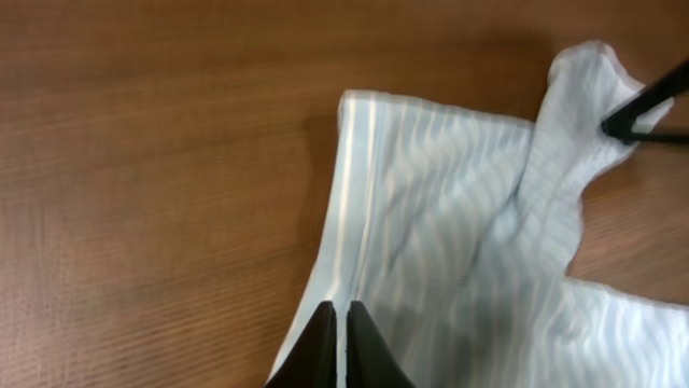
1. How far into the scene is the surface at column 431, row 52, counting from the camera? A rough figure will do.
Roughly 22 cm
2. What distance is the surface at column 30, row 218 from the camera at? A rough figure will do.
Roughly 13 cm
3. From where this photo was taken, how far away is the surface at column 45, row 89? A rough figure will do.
Roughly 15 cm
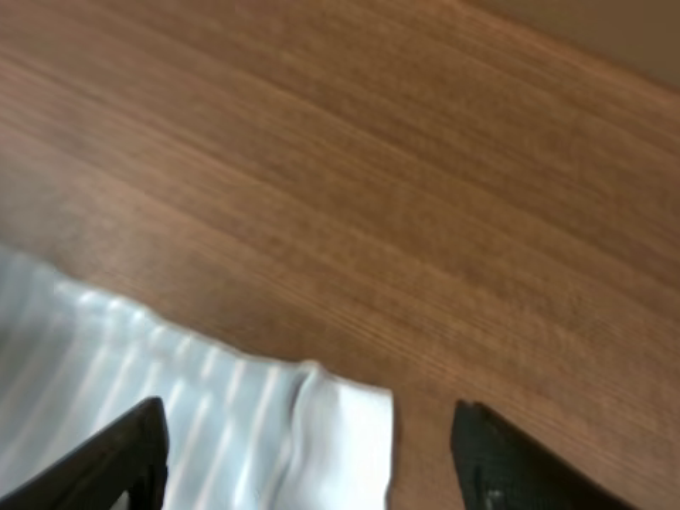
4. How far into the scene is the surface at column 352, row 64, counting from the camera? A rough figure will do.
Roughly 21 cm
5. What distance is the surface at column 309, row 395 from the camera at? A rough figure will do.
Roughly 15 cm
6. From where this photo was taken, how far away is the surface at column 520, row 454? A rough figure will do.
Roughly 7 cm
